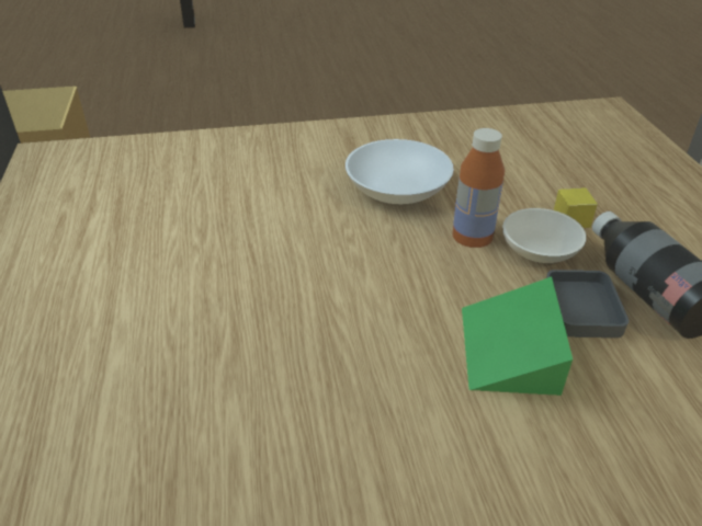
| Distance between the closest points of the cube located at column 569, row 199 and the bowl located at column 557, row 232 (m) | 0.008 |
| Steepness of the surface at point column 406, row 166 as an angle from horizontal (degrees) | 36 |
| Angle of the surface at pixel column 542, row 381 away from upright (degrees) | 0 |
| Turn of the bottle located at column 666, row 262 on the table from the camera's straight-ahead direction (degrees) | 21 |
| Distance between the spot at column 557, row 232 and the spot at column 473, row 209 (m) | 0.119 |
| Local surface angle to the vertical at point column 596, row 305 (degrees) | 90 |
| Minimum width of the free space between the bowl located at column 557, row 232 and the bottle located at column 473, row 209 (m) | 0.009 |
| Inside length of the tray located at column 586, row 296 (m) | 0.081 |
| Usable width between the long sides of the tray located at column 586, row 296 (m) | 0.062 |
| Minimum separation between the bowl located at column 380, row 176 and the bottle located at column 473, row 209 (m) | 0.039 |
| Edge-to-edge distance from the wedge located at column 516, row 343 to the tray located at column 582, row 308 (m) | 0.010 |
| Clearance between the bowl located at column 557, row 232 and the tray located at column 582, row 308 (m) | 0.014 |
